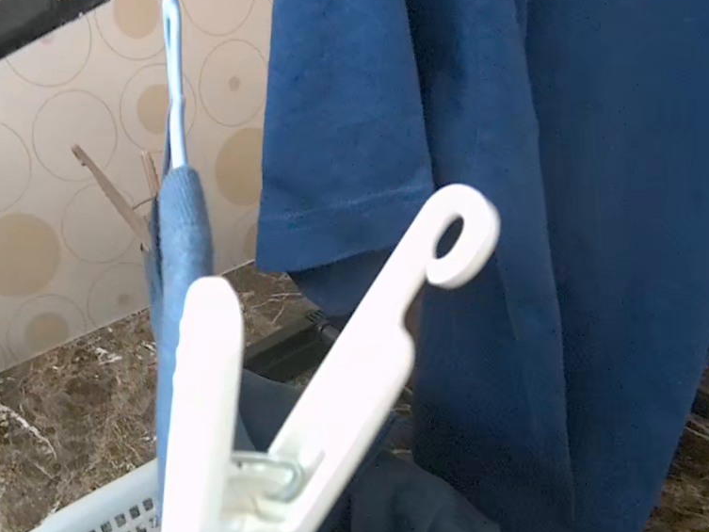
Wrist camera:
lens-to-tan clothespin @ 117,196 distance: 76 cm.
Euclidean the spot at pixel 676,291–the spot at pixel 17,187: 67 cm.
the white clothespin @ 313,412 camera range: 10 cm.
shallower of the spot at pixel 157,147 and the spot at pixel 549,303: The spot at pixel 549,303.
farther object (the spot at pixel 17,187 | the spot at pixel 604,448): The spot at pixel 17,187.
